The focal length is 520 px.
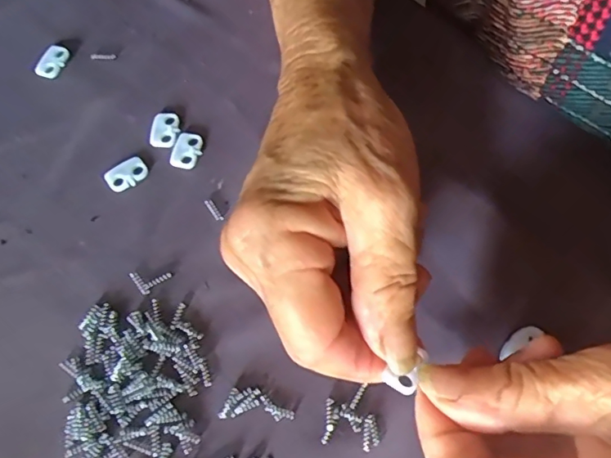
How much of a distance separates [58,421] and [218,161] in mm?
129

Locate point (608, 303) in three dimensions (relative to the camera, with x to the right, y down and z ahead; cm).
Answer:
(12.7, 3.1, 21.3)

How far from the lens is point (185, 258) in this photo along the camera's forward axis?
233 millimetres

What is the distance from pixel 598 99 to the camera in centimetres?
22.3

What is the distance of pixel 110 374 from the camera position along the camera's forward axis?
0.695ft

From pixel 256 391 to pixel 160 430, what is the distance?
3.9cm

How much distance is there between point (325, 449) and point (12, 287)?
0.148m

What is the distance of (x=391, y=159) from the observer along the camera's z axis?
0.163 m

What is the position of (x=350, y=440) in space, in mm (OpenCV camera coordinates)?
(18, 82, 202)

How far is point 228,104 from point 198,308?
104mm

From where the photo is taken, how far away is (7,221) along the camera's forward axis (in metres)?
0.240

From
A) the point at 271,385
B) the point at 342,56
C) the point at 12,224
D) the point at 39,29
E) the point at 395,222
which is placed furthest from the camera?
the point at 39,29

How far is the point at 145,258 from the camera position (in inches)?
9.17

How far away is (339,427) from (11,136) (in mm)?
205

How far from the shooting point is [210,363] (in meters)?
0.215

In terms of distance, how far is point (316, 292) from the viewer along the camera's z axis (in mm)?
159

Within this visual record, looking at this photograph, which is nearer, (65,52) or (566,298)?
(566,298)

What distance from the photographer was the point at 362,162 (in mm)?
161

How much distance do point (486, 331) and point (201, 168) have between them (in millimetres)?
149

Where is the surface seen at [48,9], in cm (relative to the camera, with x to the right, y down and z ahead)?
(-13.3, -11.4, 27.3)

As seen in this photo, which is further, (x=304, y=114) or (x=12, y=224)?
(x=12, y=224)

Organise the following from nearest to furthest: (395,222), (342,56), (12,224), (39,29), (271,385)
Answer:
1. (395,222)
2. (342,56)
3. (271,385)
4. (12,224)
5. (39,29)

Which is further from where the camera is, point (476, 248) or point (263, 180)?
point (476, 248)
